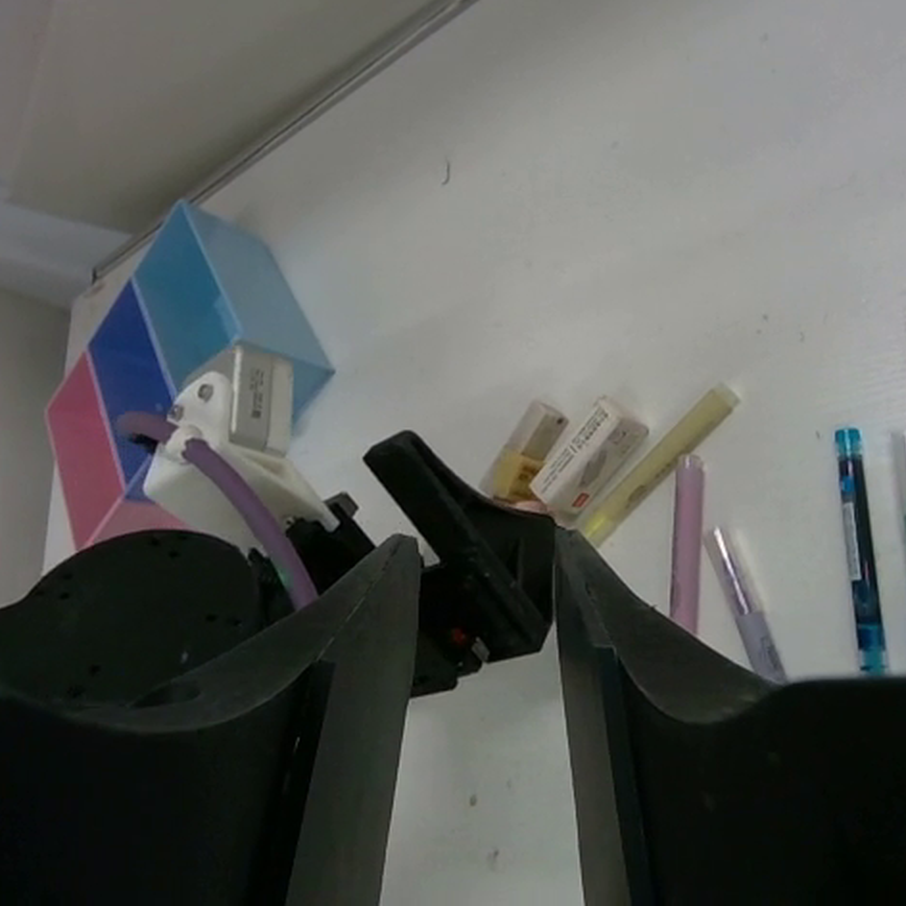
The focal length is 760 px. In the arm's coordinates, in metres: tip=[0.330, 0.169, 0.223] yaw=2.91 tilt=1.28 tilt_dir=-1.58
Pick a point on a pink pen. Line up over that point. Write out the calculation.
Pink pen: at (690, 475)
Going straight down, the gripper lands at: (808, 624)
Offset right in the picture ≈ -0.040 m
Offset up in the picture ≈ 0.068 m
Picture right, in the arm's axes = (cos(yaw), sin(yaw)) = (cos(2.91), sin(2.91)) = (-0.973, 0.230)
Picture up, in the arm's axes = (-sin(yaw), cos(yaw)) = (-0.230, -0.973)
Move = offset right × picture right + offset up × picture up = -0.040 × (-0.973, 0.230) + 0.068 × (-0.230, -0.973) = (0.023, -0.075) m
Goal = tip + move = (0.330, 0.169) + (0.023, -0.075) = (0.353, 0.094) m
Distance to move = √(0.023² + (-0.075)²) = 0.078 m
Lined up before the move (within 0.02 m)? 0.078 ≥ 0.02, so no
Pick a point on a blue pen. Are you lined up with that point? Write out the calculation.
Blue pen: at (860, 549)
Going straight down, the gripper lands at: (808, 624)
Offset right in the picture ≈ 0.026 m
Offset up in the picture ≈ 0.026 m
Picture right, in the arm's axes = (cos(yaw), sin(yaw)) = (cos(2.91), sin(2.91)) = (-0.973, 0.230)
Picture up, in the arm's axes = (-sin(yaw), cos(yaw)) = (-0.230, -0.973)
Move = offset right × picture right + offset up × picture up = 0.026 × (-0.973, 0.230) + 0.026 × (-0.230, -0.973) = (-0.031, -0.019) m
Goal = tip + move = (0.330, 0.169) + (-0.031, -0.019) = (0.299, 0.150) m
Distance to move = √((-0.031)² + (-0.019)²) = 0.036 m
Lined up (within 0.02 m)? 0.036 ≥ 0.02, so no
